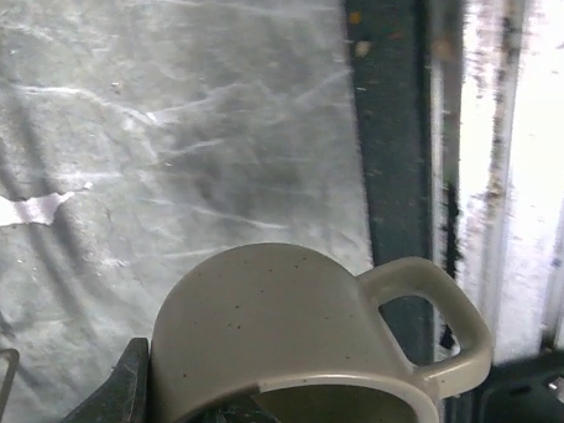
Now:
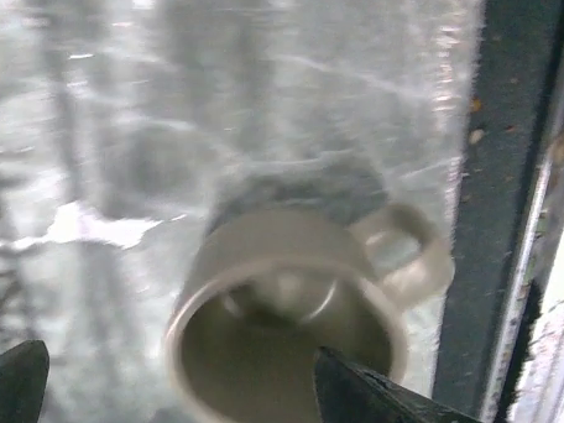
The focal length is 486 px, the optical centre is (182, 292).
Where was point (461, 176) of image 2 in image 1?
[355, 90]
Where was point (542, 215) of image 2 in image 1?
[444, 116]
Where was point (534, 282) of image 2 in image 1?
[450, 183]
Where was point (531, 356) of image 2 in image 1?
[461, 255]
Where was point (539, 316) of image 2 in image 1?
[459, 213]
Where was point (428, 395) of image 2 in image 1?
hidden
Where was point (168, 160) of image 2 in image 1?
[64, 126]
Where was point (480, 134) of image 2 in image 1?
[367, 45]
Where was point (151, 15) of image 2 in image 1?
out of view
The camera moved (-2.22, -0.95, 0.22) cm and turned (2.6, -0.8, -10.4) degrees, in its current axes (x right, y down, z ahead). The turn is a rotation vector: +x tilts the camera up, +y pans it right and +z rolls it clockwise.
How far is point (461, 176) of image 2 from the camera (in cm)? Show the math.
Match in image 1: (355, 90)
Lens distortion: small
Without the rotation = (355, 90) rotated by (-2.6, 0.8, 10.4) degrees = (391, 149)
Disparity in x = 391 - 461 = -70 px
Pixels from centre = 391 - 182 = 209 px
Depth = (focal length * move right - pixels from centre * move ahead) / disparity = (486 * (-2.22) - 209 * 0.22) / (-70) = (-1078.92 - 45.98) / (-70) = -1124.9 / (-70) = 16.1 cm
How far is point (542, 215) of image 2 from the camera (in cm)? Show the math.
Match in image 1: (444, 116)
Lens distortion: small
Without the rotation = (444, 116) rotated by (-2.6, 0.8, 10.4) degrees = (475, 189)
Disparity in x = 475 - 542 = -67 px
Pixels from centre = 475 - 182 = 293 px
Depth = (focal length * move right - pixels from centre * move ahead) / disparity = (486 * (-2.22) - 293 * 0.22) / (-67) = (-1078.92 - 64.46) / (-67) = -1143.38 / (-67) = 17.1 cm
